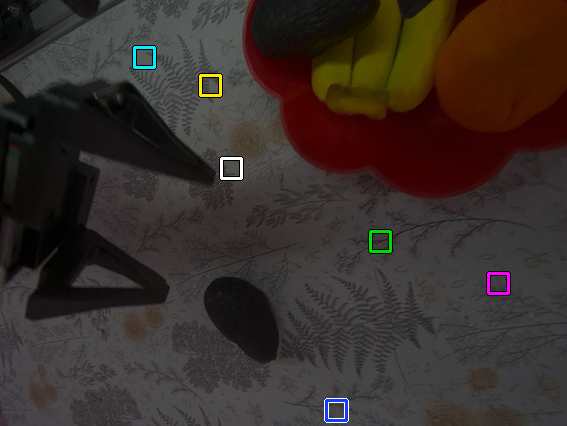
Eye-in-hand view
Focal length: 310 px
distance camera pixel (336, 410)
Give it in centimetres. 35.2cm
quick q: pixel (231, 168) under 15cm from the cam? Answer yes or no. no
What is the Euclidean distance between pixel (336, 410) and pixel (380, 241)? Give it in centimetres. 17.9cm
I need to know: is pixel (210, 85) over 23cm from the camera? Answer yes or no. yes
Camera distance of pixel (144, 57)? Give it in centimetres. 30.9cm
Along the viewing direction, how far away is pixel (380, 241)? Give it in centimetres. 30.0cm
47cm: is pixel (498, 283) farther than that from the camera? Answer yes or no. no
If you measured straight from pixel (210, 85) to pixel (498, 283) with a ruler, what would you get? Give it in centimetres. 30.6cm
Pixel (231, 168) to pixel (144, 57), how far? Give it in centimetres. 15.4cm
